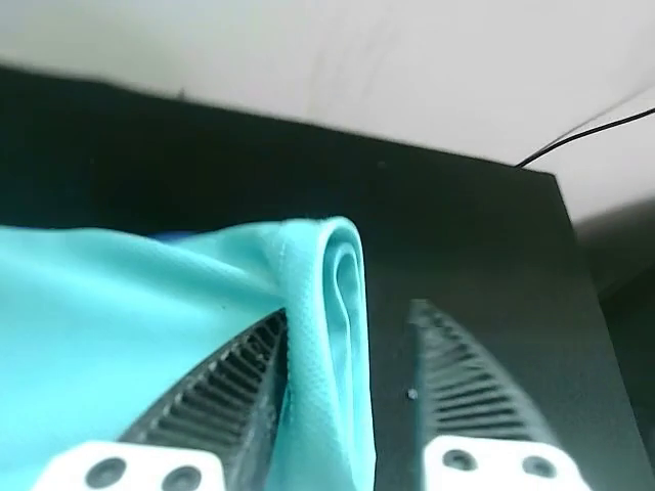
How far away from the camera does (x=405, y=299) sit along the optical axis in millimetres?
331

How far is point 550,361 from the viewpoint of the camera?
36.1cm

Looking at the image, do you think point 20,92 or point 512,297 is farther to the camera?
point 512,297

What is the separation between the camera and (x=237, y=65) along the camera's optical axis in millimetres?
301

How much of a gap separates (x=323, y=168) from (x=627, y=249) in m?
0.417

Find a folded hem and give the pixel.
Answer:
(344,276)

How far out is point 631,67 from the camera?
329 mm

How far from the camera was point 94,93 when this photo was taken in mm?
299

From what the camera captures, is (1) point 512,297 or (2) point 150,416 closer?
(2) point 150,416

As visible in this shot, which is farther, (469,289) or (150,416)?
(469,289)

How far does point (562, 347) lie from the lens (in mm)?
372

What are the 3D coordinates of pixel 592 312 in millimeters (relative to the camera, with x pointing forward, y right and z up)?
(403, 233, -64)

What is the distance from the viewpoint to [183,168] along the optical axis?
0.303 metres

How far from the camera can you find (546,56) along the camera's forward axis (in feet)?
1.034

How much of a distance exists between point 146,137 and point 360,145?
0.529 ft

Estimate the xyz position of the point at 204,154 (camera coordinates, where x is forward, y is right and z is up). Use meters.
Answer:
(0.313, -0.079, 0.056)

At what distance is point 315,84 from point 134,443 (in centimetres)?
28.0

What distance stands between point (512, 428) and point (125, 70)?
303 mm
